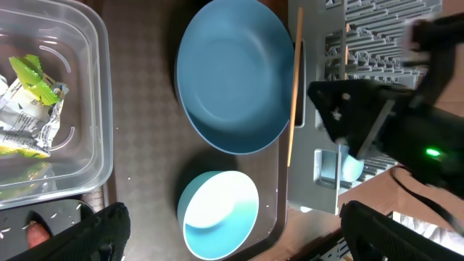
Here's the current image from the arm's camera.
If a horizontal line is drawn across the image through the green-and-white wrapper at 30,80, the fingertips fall below it.
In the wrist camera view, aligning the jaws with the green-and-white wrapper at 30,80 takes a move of 0.16 m left and 0.03 m up.
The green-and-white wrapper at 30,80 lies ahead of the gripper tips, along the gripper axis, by 0.11 m.
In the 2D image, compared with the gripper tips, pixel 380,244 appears lower.
